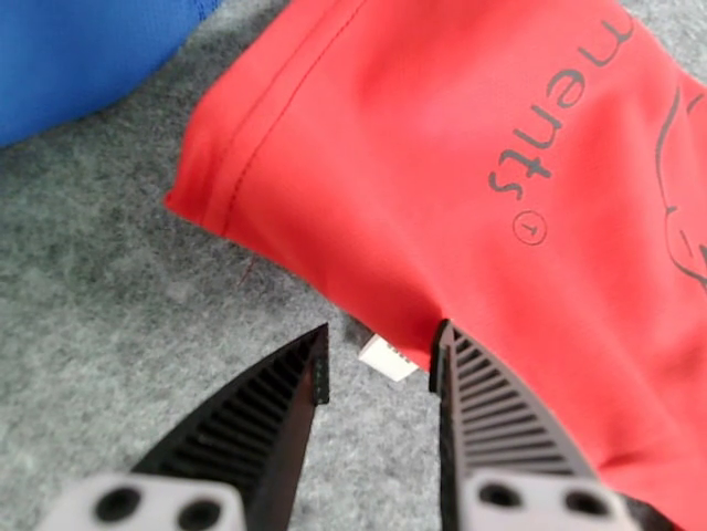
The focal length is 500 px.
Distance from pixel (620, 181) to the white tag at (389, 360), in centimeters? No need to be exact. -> Approx. 9 cm.
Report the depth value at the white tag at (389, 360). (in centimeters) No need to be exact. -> Approx. 15 cm.
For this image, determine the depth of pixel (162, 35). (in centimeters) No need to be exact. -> Approx. 14 cm.
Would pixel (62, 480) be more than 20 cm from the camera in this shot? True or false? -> False.
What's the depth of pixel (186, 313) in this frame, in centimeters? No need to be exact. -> Approx. 14 cm.
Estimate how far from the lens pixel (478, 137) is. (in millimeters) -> Approx. 149 mm.
